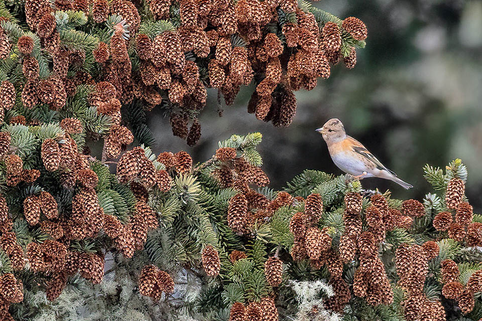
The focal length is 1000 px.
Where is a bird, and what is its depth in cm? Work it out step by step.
Location: (354, 154)
Edges: (318, 128), (408, 188)
Size in pixels = √((408 − 318)² + (188 − 128)²) = 108 px
True size ≈ 16.7 cm
Distance from the camera = focal length × true size ÷ size in pixels = 1000 × 16.7 ÷ 108 = 154.6 cm
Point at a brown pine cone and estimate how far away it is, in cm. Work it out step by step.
Location: (238, 213)
Edges: (237, 194), (238, 234)
Size in pixels = √((238 − 237)² + (234 − 194)²) = 40 px
True size ≈ 5.0 cm
Distance from the camera = focal length × true size ÷ size in pixels = 1000 × 5.0 ÷ 40 = 125.0 cm
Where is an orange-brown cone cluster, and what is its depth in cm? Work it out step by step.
Location: (154, 282)
Edges: (139, 276), (173, 289)
Size in pixels = √((173 − 139)² + (289 − 276)²) = 36 px
True size ≈ 4.4 cm
Distance from the camera = focal length × true size ÷ size in pixels = 1000 × 4.4 ÷ 36 = 122.2 cm
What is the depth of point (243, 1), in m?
1.319
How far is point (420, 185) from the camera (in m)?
2.027
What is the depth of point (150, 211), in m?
1.197
